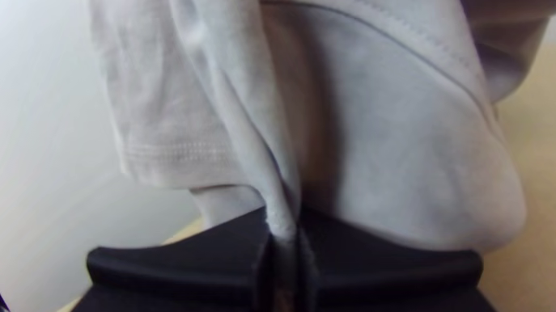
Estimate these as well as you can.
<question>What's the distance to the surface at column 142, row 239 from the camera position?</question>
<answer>Roughly 42.7 cm</answer>
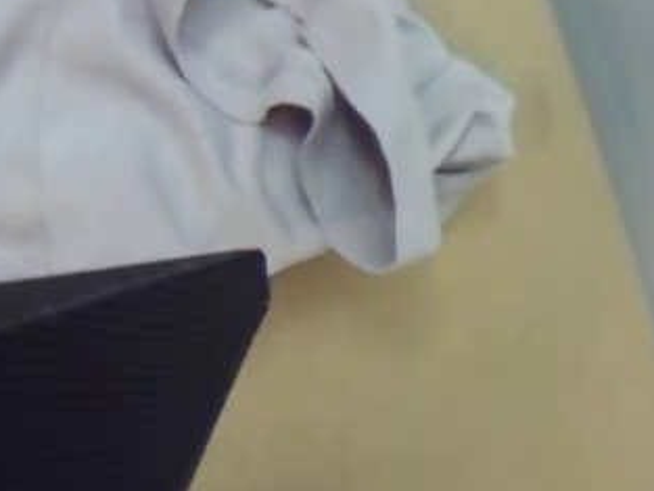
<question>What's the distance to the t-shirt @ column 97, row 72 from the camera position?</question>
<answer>Roughly 21.3 cm</answer>
